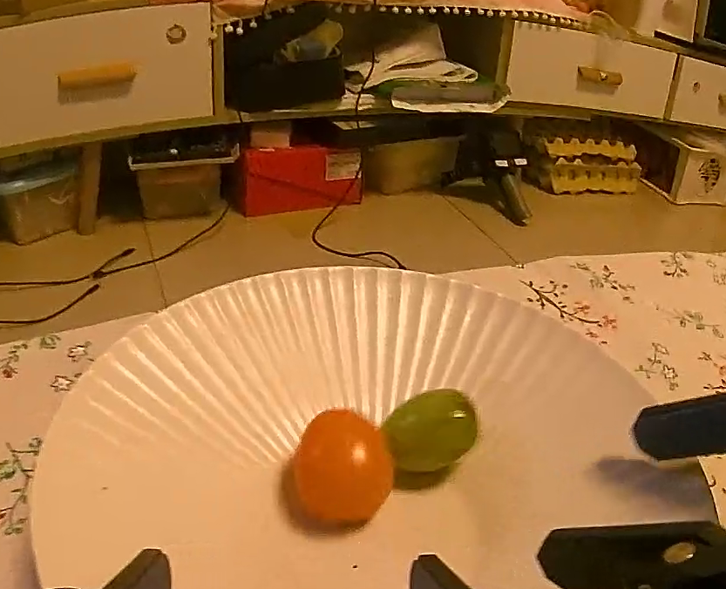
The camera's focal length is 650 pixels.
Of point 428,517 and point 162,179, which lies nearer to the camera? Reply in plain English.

Point 428,517, I think.

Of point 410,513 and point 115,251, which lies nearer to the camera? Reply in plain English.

Point 410,513, I think.

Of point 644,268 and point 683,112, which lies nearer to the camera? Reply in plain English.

Point 644,268, I think.

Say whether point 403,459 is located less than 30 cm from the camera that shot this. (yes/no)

yes

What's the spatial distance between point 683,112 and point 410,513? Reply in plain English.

Just about 149.1 cm.

